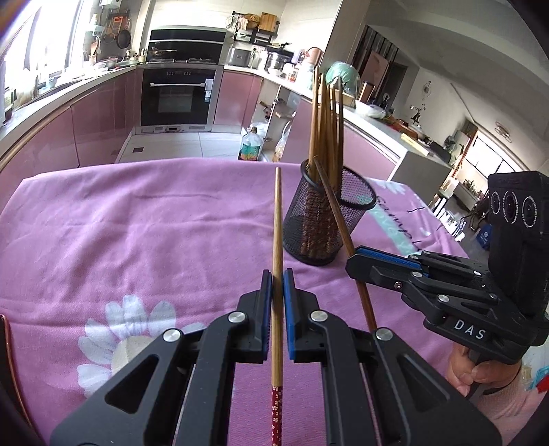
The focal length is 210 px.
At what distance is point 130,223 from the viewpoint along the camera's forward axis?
0.657ft

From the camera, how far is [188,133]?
77.94 inches

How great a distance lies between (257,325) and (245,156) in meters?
1.764

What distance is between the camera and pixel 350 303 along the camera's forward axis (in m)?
0.209

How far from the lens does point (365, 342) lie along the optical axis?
6.7cm

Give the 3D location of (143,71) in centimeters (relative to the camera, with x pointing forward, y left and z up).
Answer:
(129.7, 123.8, 140.7)

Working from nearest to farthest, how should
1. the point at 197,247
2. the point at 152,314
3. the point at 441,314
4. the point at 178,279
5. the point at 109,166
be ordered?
1. the point at 441,314
2. the point at 152,314
3. the point at 178,279
4. the point at 197,247
5. the point at 109,166

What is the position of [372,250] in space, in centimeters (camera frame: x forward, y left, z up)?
(13.7, -6.8, -2.0)

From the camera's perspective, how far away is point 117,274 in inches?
6.14

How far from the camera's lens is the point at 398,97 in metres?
3.248

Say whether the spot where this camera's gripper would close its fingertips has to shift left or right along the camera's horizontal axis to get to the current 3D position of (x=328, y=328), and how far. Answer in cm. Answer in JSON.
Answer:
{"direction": "right", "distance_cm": 2.0}

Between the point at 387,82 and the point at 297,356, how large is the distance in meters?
4.442

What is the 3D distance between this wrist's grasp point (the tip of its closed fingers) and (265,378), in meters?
0.091

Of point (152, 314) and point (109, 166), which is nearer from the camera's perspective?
point (152, 314)

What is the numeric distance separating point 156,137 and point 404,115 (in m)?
4.683

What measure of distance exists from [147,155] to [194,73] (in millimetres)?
922

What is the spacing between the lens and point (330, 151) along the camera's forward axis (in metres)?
0.220

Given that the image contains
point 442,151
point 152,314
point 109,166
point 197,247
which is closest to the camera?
point 152,314

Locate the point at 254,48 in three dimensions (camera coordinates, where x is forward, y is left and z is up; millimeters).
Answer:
(1939, 261, 2126)

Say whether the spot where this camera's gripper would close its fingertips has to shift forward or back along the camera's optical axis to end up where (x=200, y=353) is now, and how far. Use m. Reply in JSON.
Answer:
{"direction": "back", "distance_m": 0.074}

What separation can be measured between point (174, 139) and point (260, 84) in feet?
3.293

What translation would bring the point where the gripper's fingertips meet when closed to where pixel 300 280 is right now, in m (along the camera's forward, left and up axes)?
(0.086, -0.026, -0.027)

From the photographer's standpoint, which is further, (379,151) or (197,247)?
(379,151)

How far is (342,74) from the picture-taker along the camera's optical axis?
124.7cm

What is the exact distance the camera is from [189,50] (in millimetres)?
1573

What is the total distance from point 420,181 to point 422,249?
64.1cm

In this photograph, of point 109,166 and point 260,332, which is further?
point 109,166
